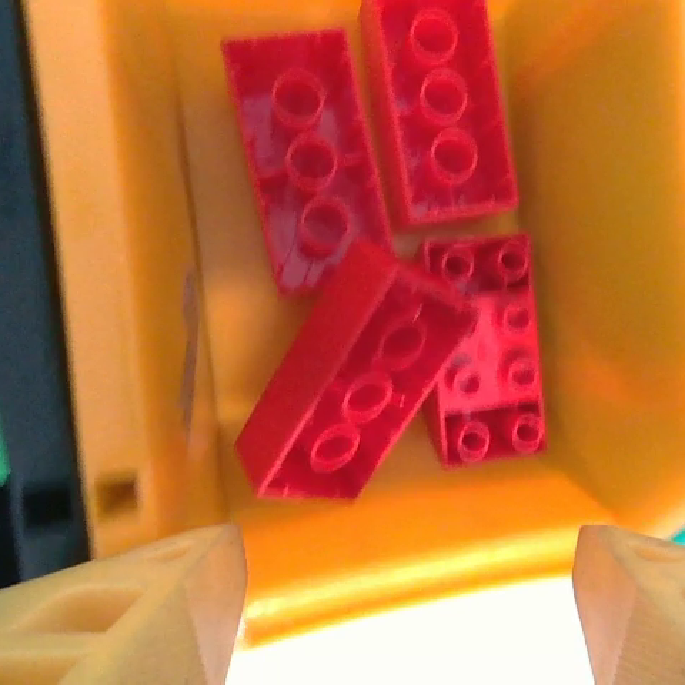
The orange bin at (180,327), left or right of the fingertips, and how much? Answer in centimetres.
4.7 centimetres to the left
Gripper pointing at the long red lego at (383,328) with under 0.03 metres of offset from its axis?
yes
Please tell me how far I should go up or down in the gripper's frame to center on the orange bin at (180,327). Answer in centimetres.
2.5 centimetres up
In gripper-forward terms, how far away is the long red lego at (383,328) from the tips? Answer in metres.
about 0.050 metres
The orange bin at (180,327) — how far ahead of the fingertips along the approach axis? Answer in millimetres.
about 38 millimetres
